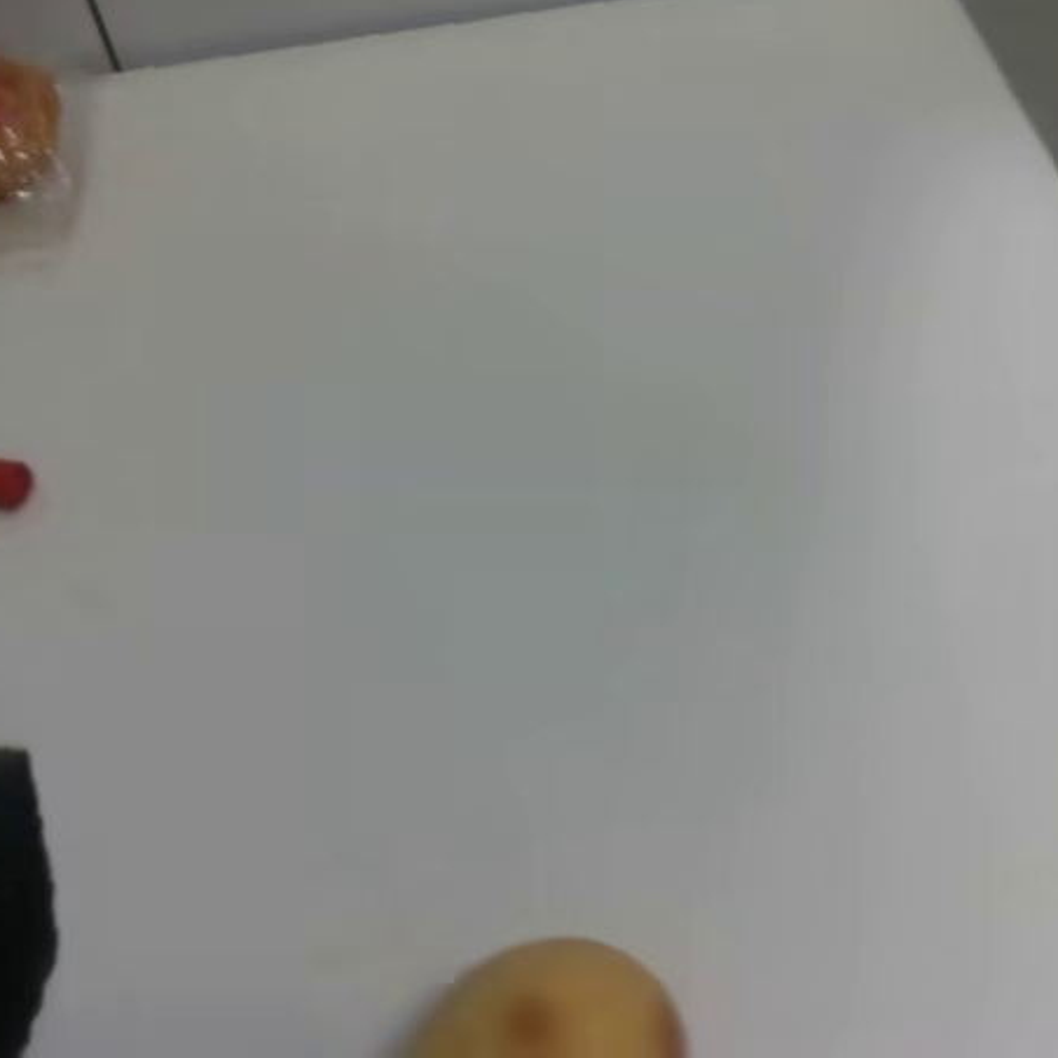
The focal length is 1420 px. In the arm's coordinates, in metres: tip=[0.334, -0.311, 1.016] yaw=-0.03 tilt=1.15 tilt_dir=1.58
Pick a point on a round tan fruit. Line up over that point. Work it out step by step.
Round tan fruit: pixel (565, 998)
Going straight down, the gripper lands: below the image
Gap right in the image ≈ -0.022 m
Gap up in the image ≈ 0.085 m
Image right, in the arm's axes = (cos(yaw), sin(yaw)) = (cos(-0.03), sin(-0.03)) = (1.000, -0.030)
Image up, in the arm's axes = (-sin(yaw), cos(yaw)) = (0.030, 1.000)
Move = gap right × image right + gap up × image up = -0.022 × (1.000, -0.030) + 0.085 × (0.030, 1.000) = (-0.019, 0.086) m
Goal = tip + move = (0.334, -0.311) + (-0.019, 0.086) = (0.315, -0.225) m
Length of the move = √((-0.019)² + 0.086²) = 0.088 m
Lined up to begin with (within 0.02 m)? 0.088 ≥ 0.02, so no
